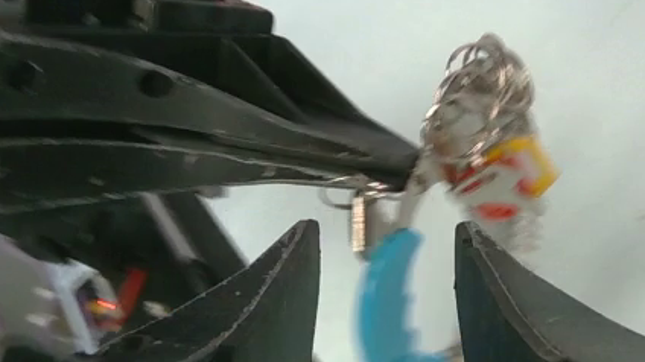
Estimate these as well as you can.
I want to know the distance between the gripper fingertips and the blue strap at column 393, row 321. Measure in cm. Digits only.

5.1

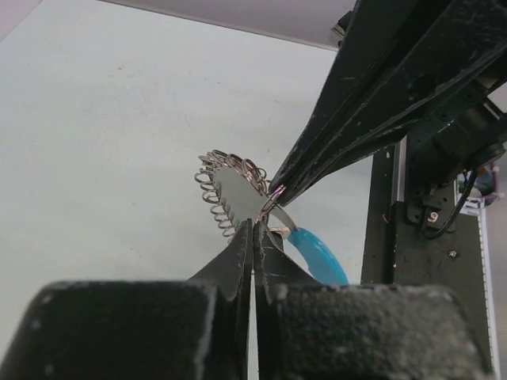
I want to know the distance between the gripper fingertips and the whisk at column 228, row 184. Measure in cm. Digits only.

5.0

